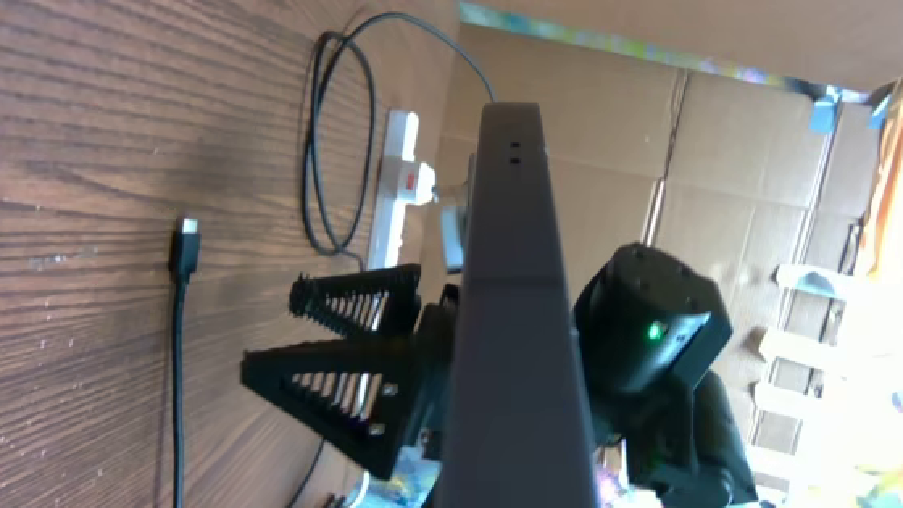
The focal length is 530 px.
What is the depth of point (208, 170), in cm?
27.5
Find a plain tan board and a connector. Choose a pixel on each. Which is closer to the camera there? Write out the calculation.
Plain tan board: pixel (850, 45), depth ≈ 79.1 cm
Connector: pixel (183, 263), depth ≈ 26.3 cm
Comparison: 26.3 < 79.1
Answer: connector
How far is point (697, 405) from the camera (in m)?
0.31
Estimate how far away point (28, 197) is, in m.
0.18
